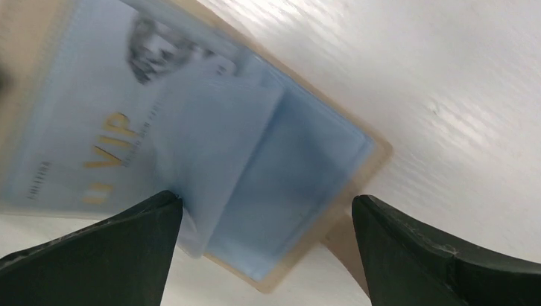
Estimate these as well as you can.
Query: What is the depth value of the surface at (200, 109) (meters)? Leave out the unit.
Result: 0.133
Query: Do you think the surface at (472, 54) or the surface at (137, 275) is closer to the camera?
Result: surface at (137, 275)
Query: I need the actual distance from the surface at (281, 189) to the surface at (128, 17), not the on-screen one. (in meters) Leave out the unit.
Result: 0.097
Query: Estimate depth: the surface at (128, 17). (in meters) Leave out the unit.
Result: 0.105
